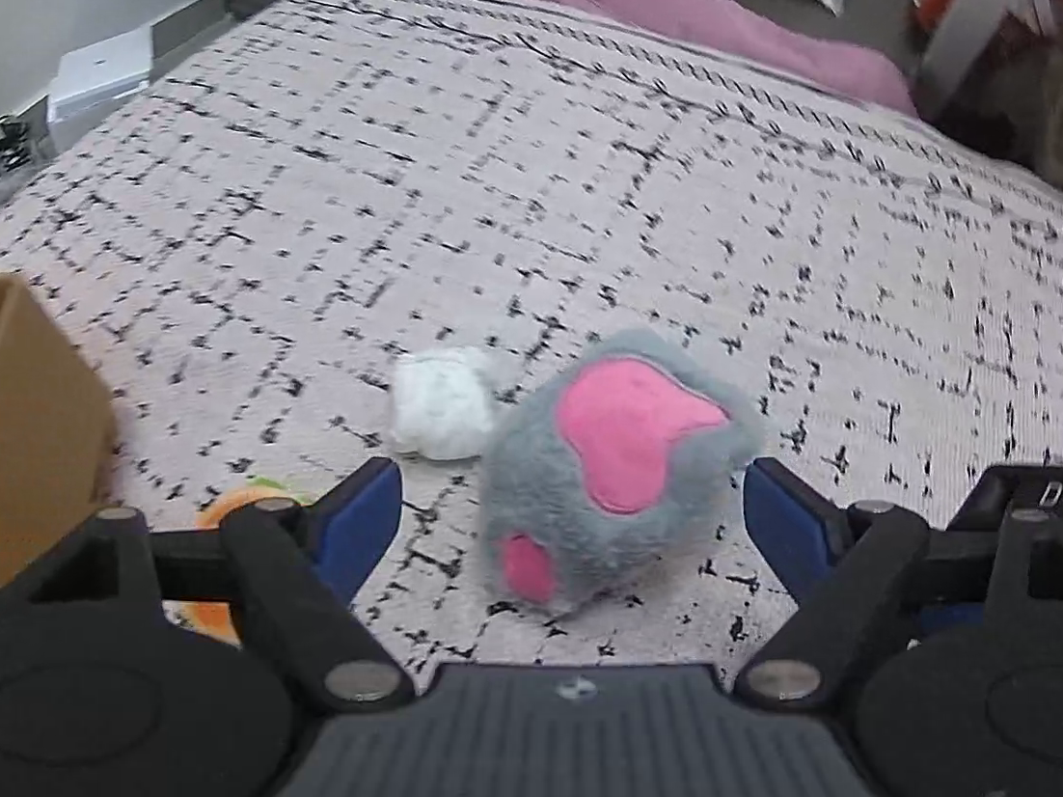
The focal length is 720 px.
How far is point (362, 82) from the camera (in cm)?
42.8
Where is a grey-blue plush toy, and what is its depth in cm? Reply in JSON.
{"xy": [621, 457], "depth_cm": 20.1}
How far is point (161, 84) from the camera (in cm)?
42.1
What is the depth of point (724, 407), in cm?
22.8
